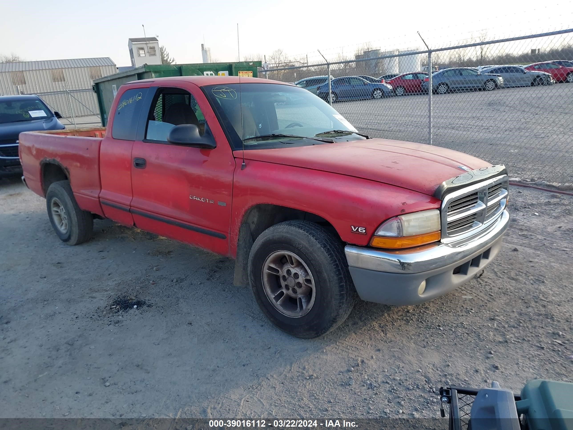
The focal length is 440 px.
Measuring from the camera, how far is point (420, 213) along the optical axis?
2678 millimetres

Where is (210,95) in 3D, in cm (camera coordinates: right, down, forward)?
(-65, -103, 377)

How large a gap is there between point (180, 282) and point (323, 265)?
6.31ft

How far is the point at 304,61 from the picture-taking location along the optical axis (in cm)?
1084

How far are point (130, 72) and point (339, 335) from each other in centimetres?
912

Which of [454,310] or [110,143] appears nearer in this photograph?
[454,310]

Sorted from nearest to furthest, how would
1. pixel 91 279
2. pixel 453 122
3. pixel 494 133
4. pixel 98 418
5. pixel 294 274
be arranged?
pixel 98 418 < pixel 294 274 < pixel 91 279 < pixel 494 133 < pixel 453 122

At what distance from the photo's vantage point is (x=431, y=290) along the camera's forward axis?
282cm

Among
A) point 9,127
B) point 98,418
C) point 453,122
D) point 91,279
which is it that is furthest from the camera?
point 453,122

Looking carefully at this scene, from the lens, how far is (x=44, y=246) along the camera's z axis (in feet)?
18.1

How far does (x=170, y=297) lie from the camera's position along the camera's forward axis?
13.1 ft

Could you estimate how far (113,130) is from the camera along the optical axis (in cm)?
460

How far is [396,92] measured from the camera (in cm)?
1664

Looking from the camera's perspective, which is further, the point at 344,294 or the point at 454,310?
the point at 454,310

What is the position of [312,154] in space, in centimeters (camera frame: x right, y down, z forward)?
(20, -46, 332)

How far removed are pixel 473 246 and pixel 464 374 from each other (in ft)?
2.74

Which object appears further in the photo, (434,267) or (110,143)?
(110,143)

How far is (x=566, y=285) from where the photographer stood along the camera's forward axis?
3.72 m

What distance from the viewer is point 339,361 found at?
295 cm

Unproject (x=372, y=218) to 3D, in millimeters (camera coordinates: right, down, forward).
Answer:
(522, 18, 2656)

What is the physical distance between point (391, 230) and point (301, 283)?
0.81 metres

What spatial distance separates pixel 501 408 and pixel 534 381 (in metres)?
0.24

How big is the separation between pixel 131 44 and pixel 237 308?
48.3 metres
